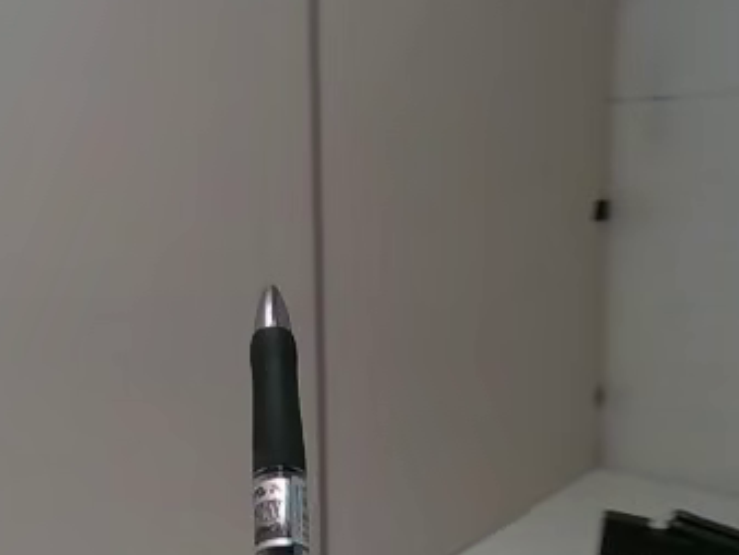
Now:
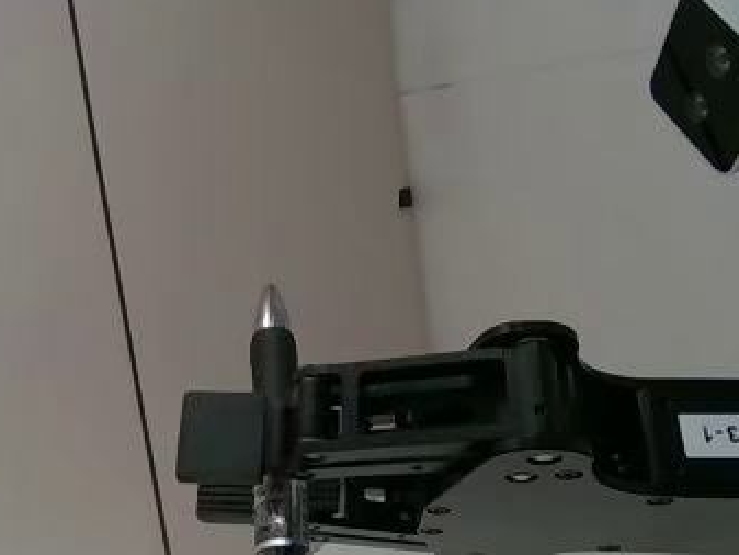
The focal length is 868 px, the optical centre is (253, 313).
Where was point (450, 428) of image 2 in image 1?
moved
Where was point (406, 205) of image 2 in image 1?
[601, 217]
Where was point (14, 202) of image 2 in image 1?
[235, 165]
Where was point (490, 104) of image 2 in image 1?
[709, 122]
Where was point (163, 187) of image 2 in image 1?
[370, 168]
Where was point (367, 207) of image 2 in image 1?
[560, 214]
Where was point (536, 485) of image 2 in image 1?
moved
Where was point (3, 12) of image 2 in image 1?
out of view
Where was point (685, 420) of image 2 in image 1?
moved
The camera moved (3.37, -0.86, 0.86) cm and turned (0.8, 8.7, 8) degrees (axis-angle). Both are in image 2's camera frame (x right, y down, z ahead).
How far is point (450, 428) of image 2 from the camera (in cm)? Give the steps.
Match in image 1: it moved, so can't triangulate
Estimated depth ≈ 14.9 cm
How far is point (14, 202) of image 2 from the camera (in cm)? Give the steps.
Match in image 1: (235, 165)
Lens distortion: small
Without the rotation = (235, 165) rotated by (-0.8, -8.7, -8) degrees = (82, 188)
Disparity in x = 82 - 14 = 68 px
Pixels from centre = 82 - 253 = -171 px
Depth = (focal length · move right - pixels from centre · move ahead) / disparity = (868 · 3.37 - (-171) · 0.86) / 68 = (2925.16 - (-147.06)) / 68 = 3072.22 / 68 = 45.2 cm
